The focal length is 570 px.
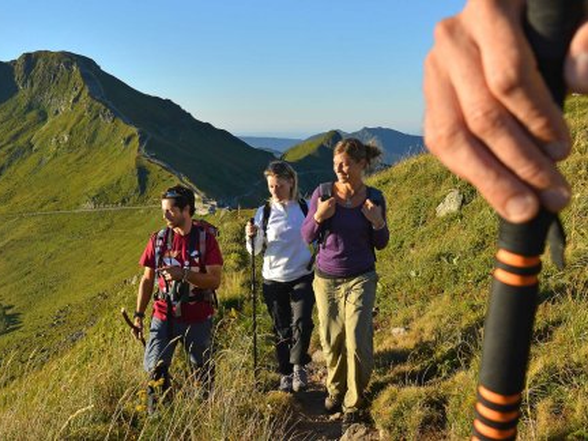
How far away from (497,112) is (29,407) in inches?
211

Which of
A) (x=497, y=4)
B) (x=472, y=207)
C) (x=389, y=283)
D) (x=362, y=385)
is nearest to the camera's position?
(x=497, y=4)

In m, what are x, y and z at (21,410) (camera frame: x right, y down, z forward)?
(-2.35, 1.64, 5.12)

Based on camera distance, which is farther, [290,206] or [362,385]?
[290,206]

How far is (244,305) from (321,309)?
13.5 ft

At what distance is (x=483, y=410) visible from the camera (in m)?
1.16

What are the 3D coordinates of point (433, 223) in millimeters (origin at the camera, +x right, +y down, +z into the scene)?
(2834, 71, 11436)

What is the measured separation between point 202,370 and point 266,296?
1.27 meters

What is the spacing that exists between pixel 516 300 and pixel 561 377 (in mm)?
3611

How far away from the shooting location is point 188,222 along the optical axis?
239 inches

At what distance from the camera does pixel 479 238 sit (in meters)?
8.65

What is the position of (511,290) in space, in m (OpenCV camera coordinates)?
(0.43, 0.14, 1.09)

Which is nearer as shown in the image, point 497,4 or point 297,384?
point 497,4

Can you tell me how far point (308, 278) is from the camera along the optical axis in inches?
261

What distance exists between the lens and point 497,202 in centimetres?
103

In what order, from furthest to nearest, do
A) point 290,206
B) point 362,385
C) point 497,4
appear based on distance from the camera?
point 290,206, point 362,385, point 497,4

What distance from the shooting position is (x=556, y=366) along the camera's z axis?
4310 mm

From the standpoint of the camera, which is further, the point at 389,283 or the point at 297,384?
the point at 389,283

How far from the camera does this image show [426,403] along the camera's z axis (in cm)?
488

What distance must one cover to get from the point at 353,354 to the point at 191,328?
5.75ft

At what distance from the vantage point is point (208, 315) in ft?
20.1

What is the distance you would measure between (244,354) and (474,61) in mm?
5511

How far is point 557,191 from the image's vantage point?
3.35 ft
